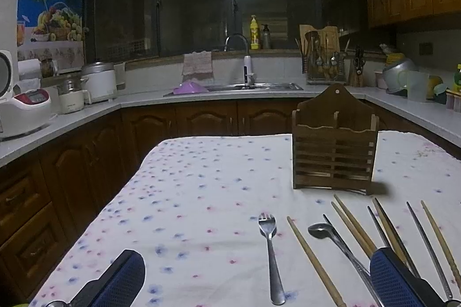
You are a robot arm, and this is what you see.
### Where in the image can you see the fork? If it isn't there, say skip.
(272, 258)

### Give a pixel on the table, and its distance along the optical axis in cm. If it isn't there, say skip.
(198, 191), 48.0 cm

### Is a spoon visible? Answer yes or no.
Yes

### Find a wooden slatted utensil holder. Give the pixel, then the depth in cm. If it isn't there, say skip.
(334, 157), 44.7 cm

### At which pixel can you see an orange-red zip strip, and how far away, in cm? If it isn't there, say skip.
skip

